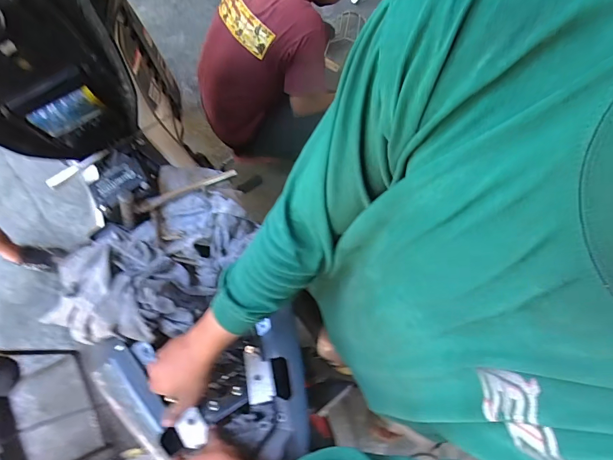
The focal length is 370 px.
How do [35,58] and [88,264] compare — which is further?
[88,264]

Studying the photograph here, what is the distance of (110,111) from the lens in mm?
741

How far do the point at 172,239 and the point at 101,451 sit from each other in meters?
1.061

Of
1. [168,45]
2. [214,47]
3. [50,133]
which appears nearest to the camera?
[50,133]

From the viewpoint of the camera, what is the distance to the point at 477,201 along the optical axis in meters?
0.210

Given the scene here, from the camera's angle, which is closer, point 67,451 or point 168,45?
point 67,451

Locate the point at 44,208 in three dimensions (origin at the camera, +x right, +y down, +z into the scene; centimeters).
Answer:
(-111.1, -9.1, 157.4)

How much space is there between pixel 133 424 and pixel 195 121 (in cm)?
133.7

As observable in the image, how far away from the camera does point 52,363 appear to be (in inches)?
55.52

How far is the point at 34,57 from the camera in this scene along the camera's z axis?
601mm

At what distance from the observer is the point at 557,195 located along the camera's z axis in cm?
18.0

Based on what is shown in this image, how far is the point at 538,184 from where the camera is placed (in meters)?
0.185

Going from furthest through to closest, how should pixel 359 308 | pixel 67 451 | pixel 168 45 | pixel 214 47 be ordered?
1. pixel 168 45
2. pixel 67 451
3. pixel 214 47
4. pixel 359 308

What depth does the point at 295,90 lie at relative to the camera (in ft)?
4.036

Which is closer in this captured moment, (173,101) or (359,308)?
(359,308)

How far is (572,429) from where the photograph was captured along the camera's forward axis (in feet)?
0.669

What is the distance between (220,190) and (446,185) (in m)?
0.652

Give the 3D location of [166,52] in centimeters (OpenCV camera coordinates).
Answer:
(-66.1, -83.6, 175.1)

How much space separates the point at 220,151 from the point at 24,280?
933 millimetres

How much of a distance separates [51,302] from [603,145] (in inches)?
72.95

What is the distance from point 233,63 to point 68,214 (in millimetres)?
989

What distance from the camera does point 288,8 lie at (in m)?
1.029

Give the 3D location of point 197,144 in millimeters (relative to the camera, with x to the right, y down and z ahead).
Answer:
(-480, -378, 1644)
